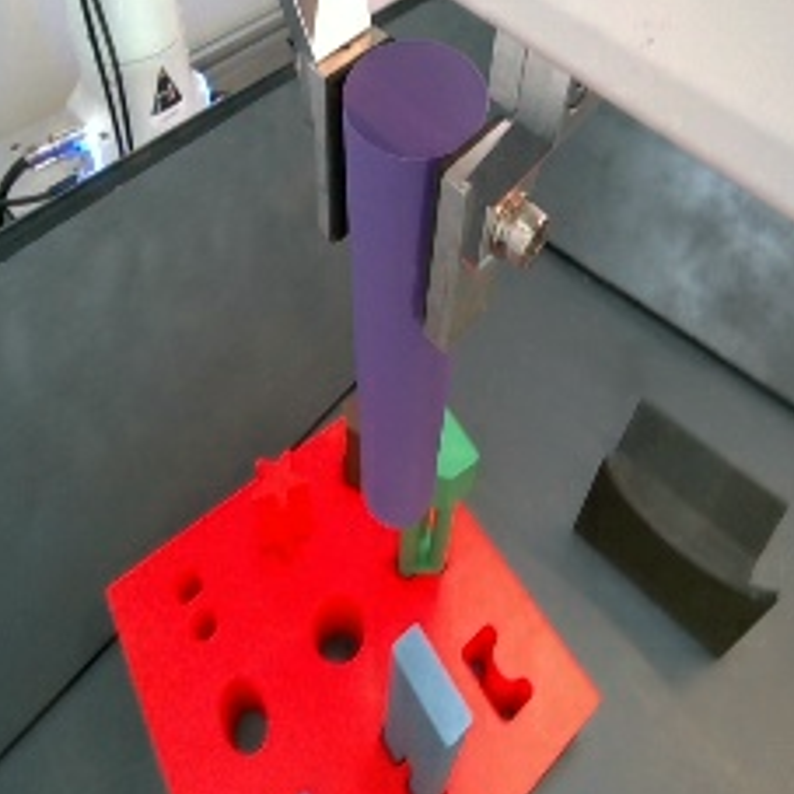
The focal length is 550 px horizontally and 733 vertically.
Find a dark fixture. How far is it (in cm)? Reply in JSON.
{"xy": [687, 522], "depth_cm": 44.4}
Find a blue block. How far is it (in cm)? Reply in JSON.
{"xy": [428, 701], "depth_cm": 23.7}
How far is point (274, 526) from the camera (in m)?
0.360
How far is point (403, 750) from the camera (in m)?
0.291
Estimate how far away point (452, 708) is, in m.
0.235
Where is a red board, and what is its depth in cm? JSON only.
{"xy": [218, 606], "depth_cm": 36.2}
